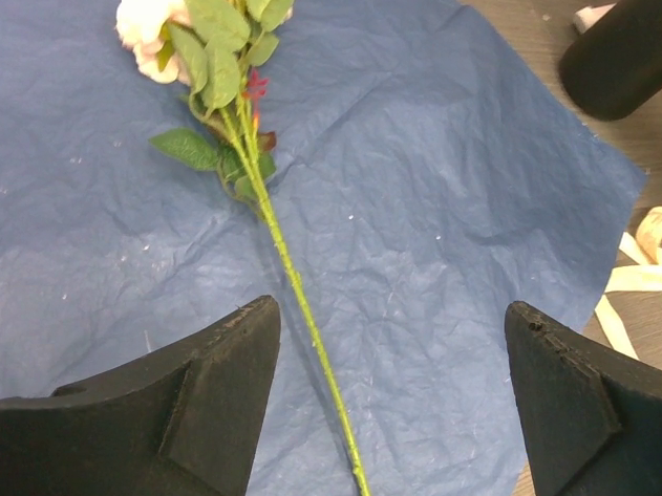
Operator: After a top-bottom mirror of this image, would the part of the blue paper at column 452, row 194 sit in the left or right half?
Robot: right
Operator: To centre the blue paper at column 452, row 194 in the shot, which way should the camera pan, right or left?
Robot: right
